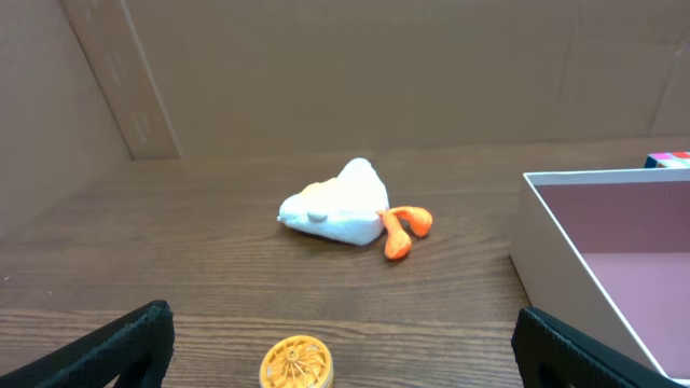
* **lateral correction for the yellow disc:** Left.
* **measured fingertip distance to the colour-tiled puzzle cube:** 0.444 m.
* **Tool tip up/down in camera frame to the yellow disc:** Down.
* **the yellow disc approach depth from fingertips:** 0.098 m.
